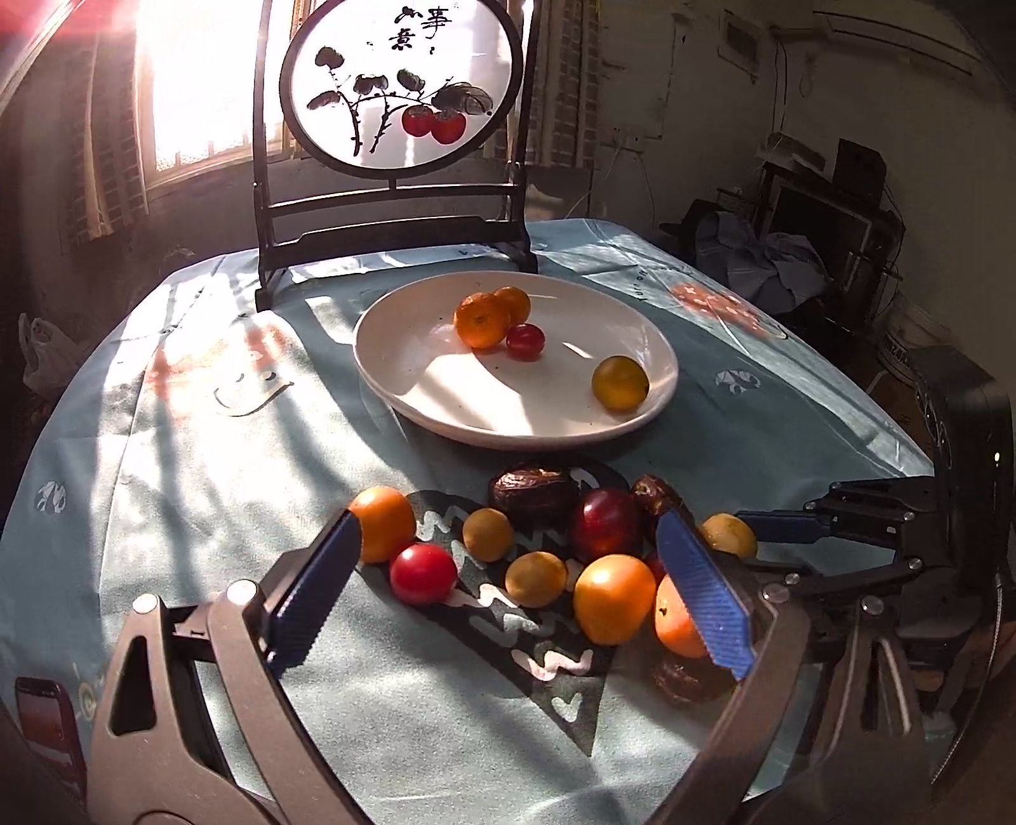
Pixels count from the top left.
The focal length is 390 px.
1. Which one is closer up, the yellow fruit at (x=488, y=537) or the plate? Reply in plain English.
That's the yellow fruit.
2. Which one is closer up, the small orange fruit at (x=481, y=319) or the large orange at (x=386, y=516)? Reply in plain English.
That's the large orange.
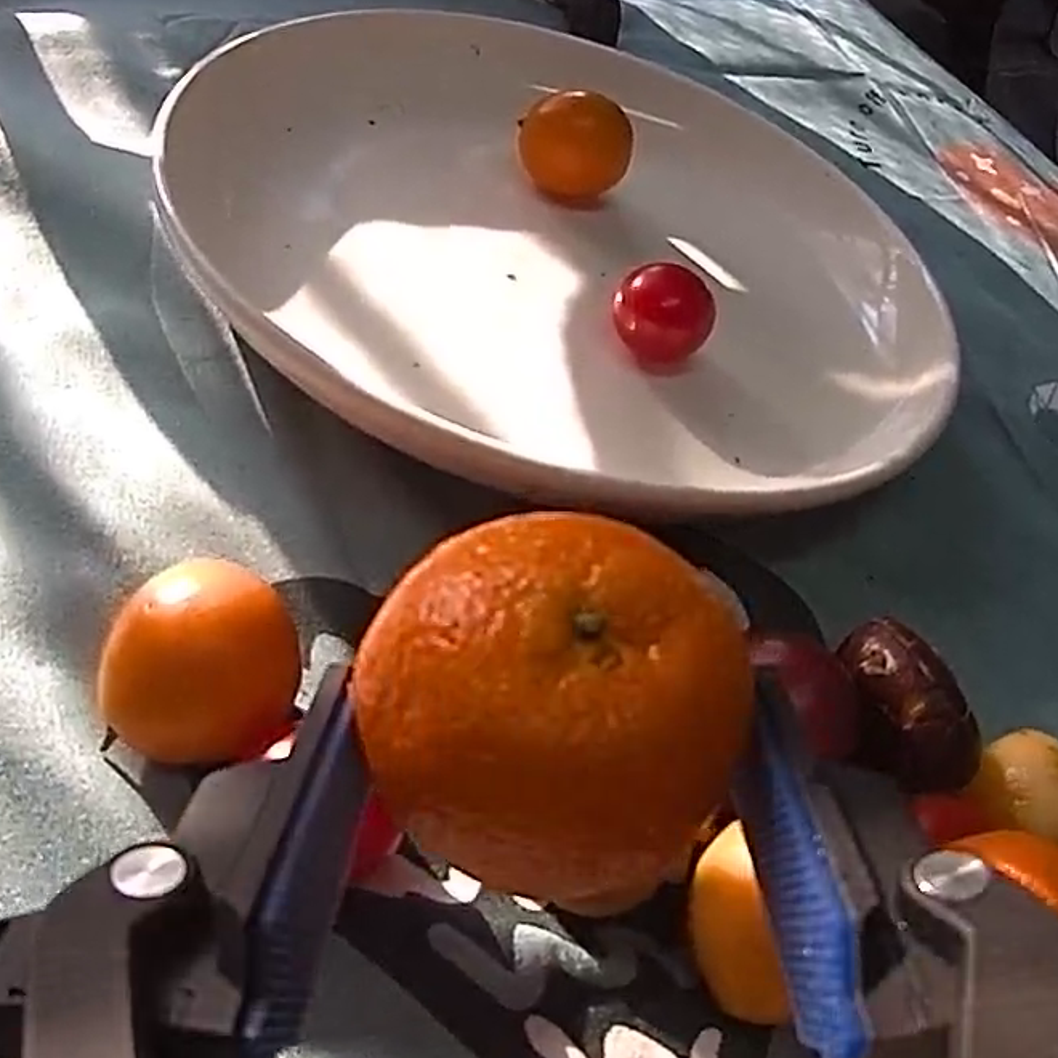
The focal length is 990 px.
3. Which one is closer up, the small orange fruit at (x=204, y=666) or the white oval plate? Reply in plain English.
That's the small orange fruit.
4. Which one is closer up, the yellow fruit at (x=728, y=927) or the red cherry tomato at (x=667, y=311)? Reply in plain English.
That's the yellow fruit.
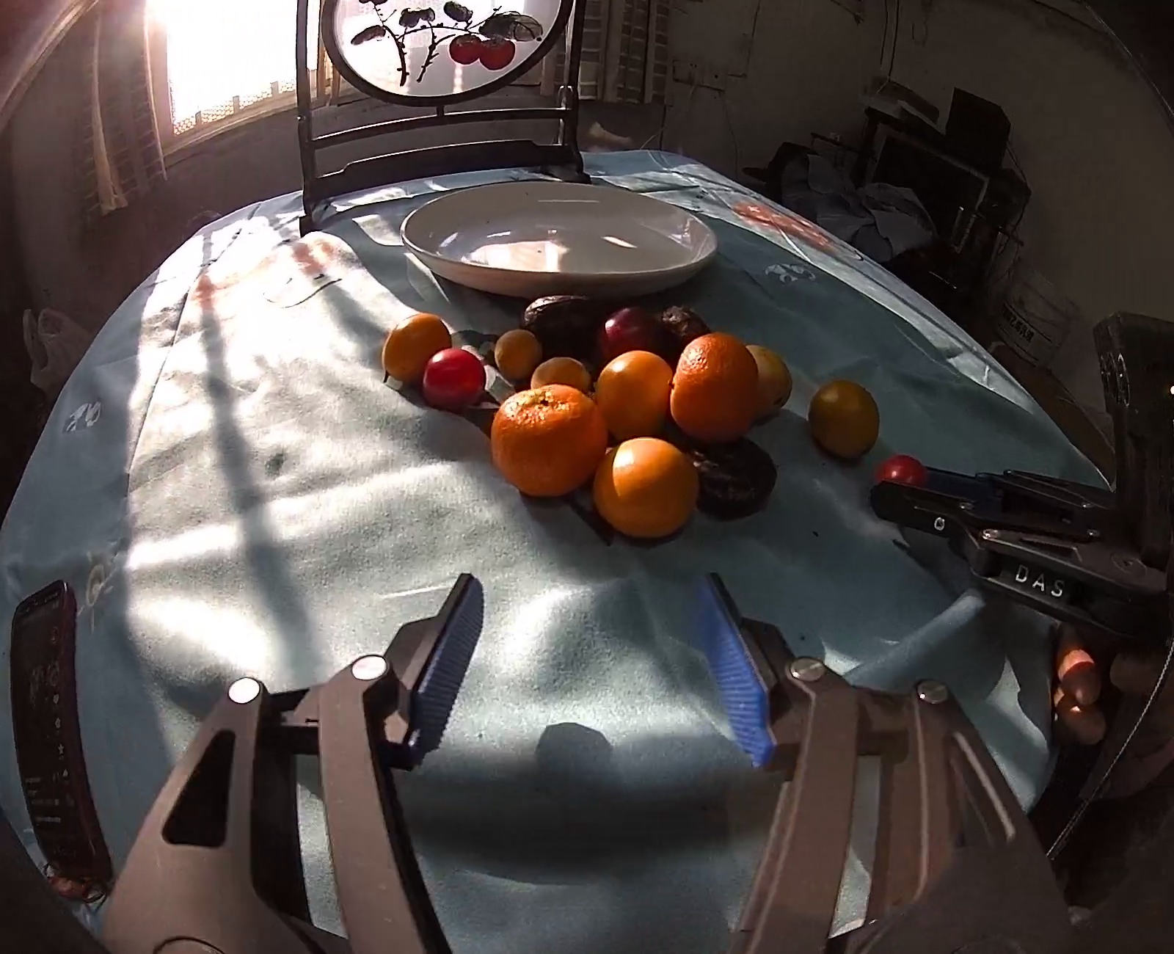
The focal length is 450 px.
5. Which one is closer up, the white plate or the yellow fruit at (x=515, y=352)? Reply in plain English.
That's the yellow fruit.
